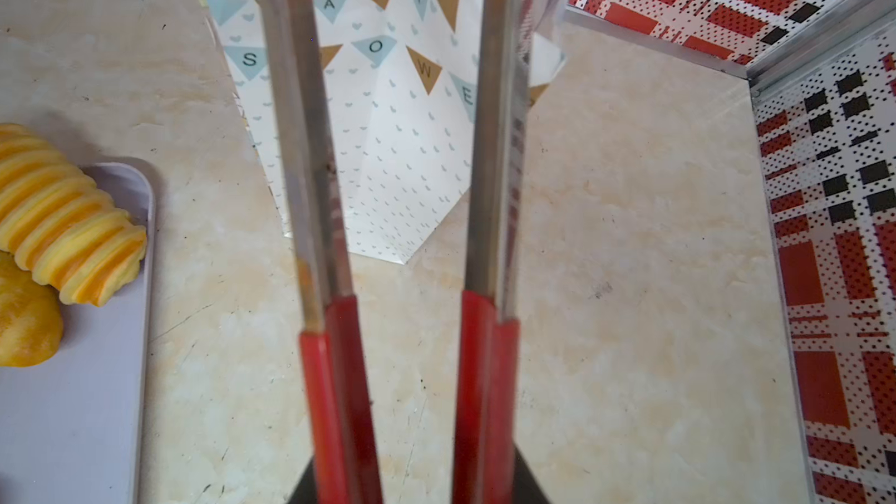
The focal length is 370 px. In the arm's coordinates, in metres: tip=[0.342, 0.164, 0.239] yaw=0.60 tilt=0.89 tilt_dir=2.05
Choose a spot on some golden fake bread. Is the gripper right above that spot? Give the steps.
Golden fake bread: at (29, 198)
Going straight down, the gripper lands at: (369, 388)
Error right in the picture ≈ -0.237 m
Error up in the picture ≈ 0.115 m
Picture right, in the arm's axes = (cos(yaw), sin(yaw)) = (cos(0.60), sin(0.60)) = (0.825, 0.565)
Picture up, in the arm's axes = (-sin(yaw), cos(yaw)) = (-0.565, 0.825)
Move = error right × picture right + error up × picture up = -0.237 × (0.825, 0.565) + 0.115 × (-0.565, 0.825) = (-0.260, -0.039) m
New position = tip + move = (0.342, 0.164) + (-0.260, -0.039) = (0.082, 0.125) m
Distance to move = √((-0.260)² + (-0.039)²) = 0.263 m
Lined up (within 0.02 m)? 0.263 ≥ 0.02, so no
